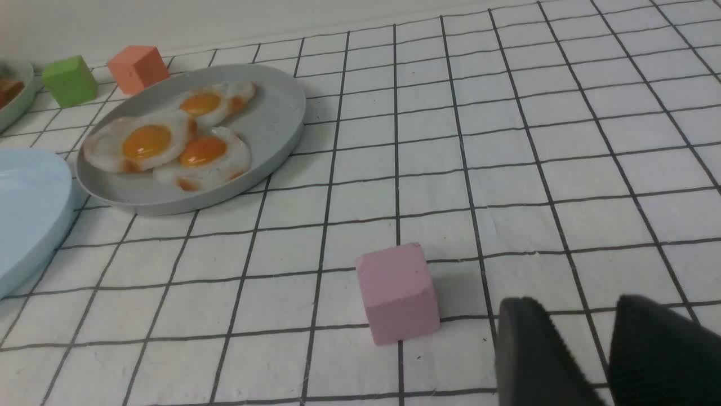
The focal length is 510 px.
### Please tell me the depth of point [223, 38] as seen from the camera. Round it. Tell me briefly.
Roughly 57 centimetres from the viewpoint.

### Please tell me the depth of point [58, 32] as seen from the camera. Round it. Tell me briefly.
Roughly 57 centimetres from the viewpoint.

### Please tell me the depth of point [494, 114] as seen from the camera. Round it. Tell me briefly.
Roughly 39 centimetres from the viewpoint.

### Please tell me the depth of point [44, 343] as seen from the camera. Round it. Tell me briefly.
Roughly 30 centimetres from the viewpoint.

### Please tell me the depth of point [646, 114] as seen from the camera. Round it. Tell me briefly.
Roughly 36 centimetres from the viewpoint.

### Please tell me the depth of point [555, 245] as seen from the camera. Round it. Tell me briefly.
Roughly 29 centimetres from the viewpoint.

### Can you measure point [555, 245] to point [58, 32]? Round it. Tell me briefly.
Somewhere around 58 centimetres.

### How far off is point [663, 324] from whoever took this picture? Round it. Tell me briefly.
About 9 centimetres.

